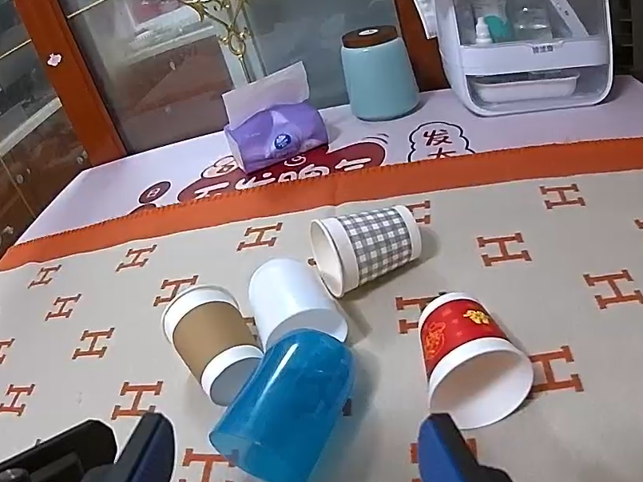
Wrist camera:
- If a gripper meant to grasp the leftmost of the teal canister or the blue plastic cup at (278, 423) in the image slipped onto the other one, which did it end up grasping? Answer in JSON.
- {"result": "the teal canister"}
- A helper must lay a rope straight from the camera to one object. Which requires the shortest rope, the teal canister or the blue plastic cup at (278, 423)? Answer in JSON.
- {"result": "the blue plastic cup"}
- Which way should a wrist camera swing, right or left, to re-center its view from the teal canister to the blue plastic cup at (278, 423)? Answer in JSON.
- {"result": "left"}
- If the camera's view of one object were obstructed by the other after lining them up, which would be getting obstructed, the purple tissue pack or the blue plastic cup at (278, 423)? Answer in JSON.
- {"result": "the purple tissue pack"}
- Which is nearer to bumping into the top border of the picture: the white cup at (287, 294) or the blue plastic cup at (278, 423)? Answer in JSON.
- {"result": "the white cup"}
